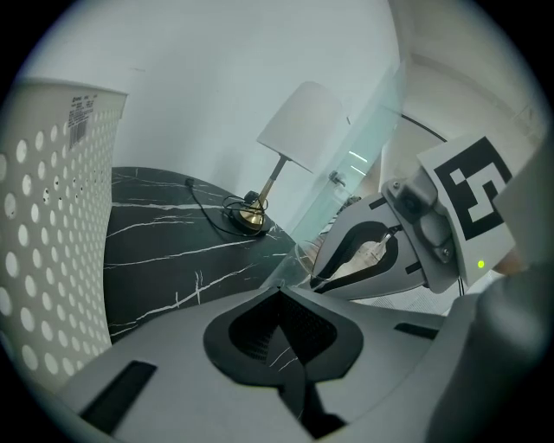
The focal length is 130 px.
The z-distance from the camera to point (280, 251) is 35 cm.
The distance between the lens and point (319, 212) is 105 cm.
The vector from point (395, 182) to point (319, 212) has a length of 99 cm.
